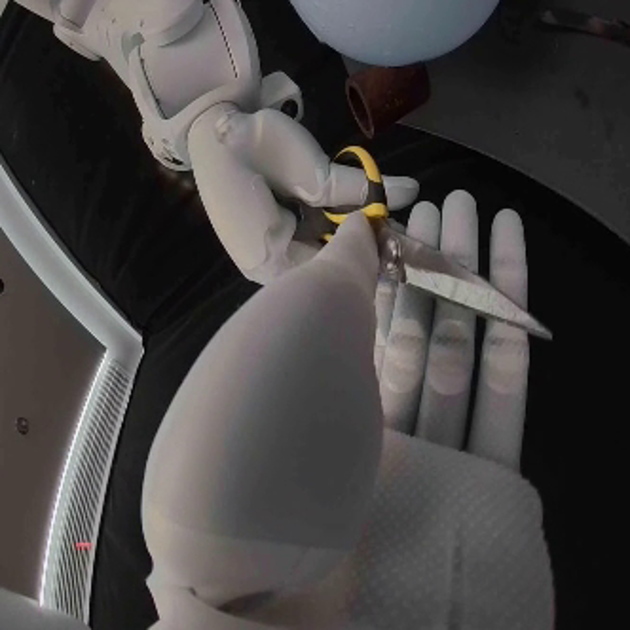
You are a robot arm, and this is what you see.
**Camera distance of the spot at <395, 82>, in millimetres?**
Roughly 268 millimetres from the viewpoint.

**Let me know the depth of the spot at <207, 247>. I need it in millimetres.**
It's 1252 millimetres away.

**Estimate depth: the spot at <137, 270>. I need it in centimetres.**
That's 126.4 centimetres.

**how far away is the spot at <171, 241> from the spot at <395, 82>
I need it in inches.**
Best guess: 50.2 inches.

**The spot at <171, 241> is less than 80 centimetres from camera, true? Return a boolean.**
false

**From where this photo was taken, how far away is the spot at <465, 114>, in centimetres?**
That's 25.2 centimetres.

